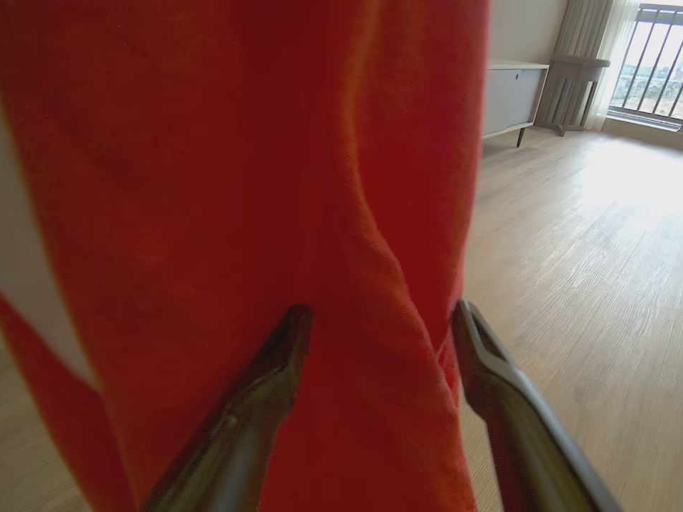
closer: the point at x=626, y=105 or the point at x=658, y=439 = point at x=658, y=439
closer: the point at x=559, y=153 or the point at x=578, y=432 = point at x=578, y=432
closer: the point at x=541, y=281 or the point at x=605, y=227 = point at x=541, y=281
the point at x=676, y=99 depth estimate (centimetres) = 239
